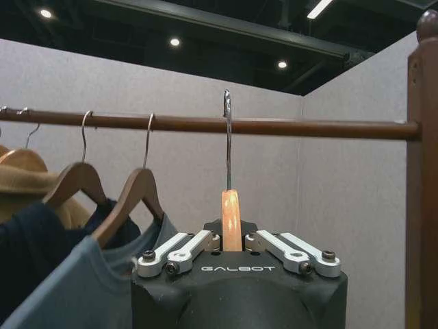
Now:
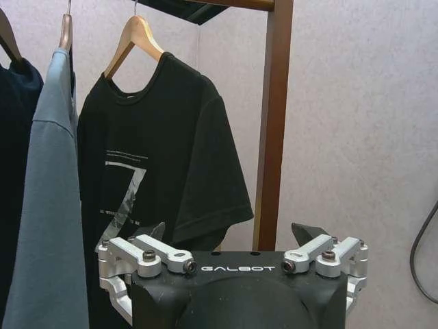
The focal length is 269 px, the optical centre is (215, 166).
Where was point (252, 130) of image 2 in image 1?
[371, 216]
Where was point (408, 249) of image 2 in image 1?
out of view
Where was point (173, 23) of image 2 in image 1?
[276, 98]
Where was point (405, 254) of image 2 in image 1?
out of view
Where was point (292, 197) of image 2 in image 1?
out of view
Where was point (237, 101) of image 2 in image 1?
[350, 179]
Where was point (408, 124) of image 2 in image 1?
out of view
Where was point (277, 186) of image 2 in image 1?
out of view
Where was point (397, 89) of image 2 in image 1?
out of view
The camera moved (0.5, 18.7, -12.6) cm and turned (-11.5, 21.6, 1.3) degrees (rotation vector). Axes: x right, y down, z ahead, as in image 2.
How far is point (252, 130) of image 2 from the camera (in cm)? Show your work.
In image 1: (371, 216)
Lens distortion: small
Corrected for the turn = (371, 216) rotated by (11.5, -21.6, -1.3) degrees = (254, 156)
Parallax in y = 156 − 130 = 26 px
Pixels from centre = 156 − 166 = -10 px
Depth = (focal length × move down − pixels from centre × move ahead) ÷ parallax = (269 × 18.7 − (-10) × (-12.6)) ÷ 26 = (5030.3 − 126) ÷ 26 = 4904.3 ÷ 26 = 188.6 cm
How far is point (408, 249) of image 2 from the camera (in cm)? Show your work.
In image 1: out of view, so can't triangulate
Depth by eye ≈ 107.8 cm
